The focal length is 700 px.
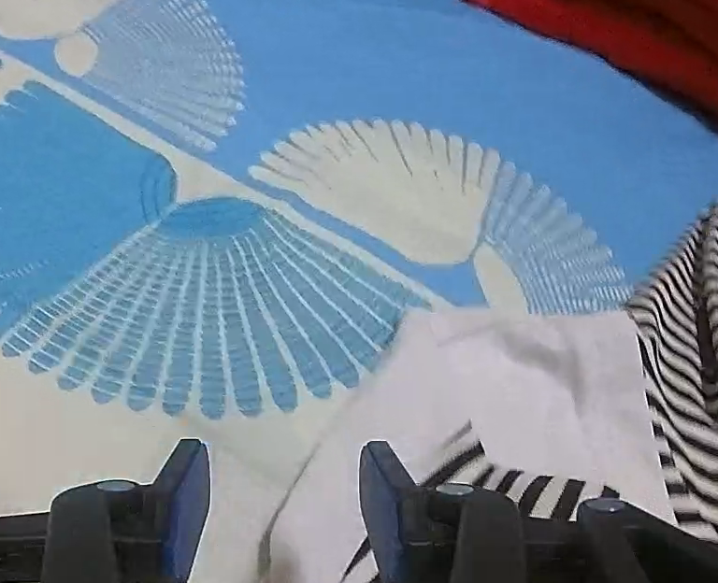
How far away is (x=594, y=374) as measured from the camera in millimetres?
354

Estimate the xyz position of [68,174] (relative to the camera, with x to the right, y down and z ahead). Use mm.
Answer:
(-157, -64, 351)

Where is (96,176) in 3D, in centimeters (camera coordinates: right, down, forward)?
(-14.2, -6.4, 35.8)

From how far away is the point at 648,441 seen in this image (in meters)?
0.346

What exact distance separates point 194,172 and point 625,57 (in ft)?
1.578

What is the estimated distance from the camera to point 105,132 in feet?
1.245

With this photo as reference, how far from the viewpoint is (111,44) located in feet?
1.427

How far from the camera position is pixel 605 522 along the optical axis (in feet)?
0.306

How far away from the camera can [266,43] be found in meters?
0.491

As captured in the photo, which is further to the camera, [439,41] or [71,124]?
[439,41]

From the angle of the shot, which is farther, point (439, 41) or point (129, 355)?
point (439, 41)

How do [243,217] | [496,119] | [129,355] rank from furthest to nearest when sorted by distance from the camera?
[496,119] > [243,217] > [129,355]

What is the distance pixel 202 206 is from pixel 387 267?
4.17 inches

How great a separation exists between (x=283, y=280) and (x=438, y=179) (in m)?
0.147

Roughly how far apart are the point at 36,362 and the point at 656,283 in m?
0.376

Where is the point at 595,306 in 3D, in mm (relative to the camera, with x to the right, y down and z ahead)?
(149, 9, 418)

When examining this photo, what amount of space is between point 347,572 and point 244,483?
56 millimetres

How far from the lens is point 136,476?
26.2cm

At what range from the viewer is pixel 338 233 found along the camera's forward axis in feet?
1.266

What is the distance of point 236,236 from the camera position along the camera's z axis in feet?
1.182

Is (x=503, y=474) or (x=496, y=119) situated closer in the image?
(x=503, y=474)

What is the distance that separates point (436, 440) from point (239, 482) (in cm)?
9.2

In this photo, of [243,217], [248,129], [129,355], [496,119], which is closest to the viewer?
[129,355]
